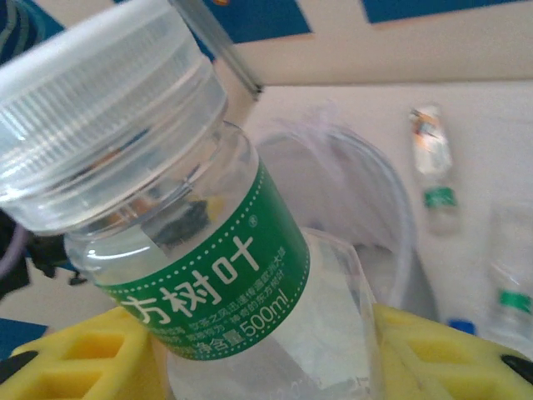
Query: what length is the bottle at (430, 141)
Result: about 20.3 cm
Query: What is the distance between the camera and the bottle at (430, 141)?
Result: about 49.6 cm
